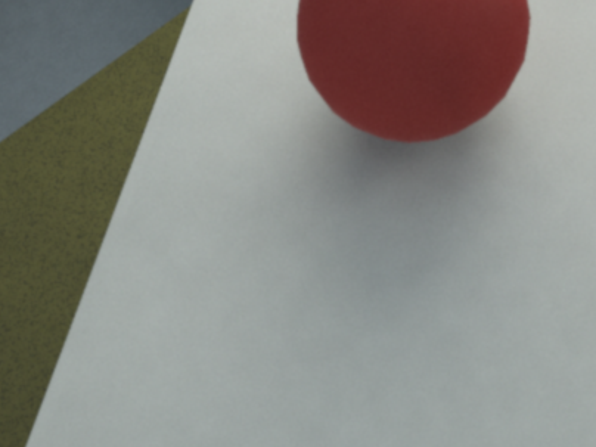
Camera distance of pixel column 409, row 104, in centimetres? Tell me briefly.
Depth: 23.0 centimetres.

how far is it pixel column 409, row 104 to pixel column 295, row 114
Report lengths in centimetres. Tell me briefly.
Somewhere around 5.8 centimetres.

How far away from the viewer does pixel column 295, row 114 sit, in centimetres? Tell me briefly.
Approximately 28.0 centimetres.

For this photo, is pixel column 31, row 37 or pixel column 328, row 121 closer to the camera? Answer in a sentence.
I'd say pixel column 328, row 121.

